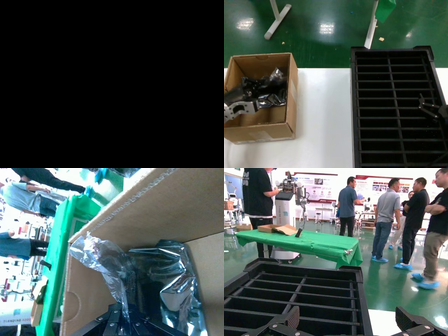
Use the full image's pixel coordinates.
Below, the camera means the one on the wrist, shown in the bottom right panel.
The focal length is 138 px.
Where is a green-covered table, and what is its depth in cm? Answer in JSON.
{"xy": [304, 243], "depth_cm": 120.5}
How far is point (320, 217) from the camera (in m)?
7.306
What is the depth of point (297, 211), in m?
7.779
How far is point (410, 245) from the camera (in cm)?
244.0
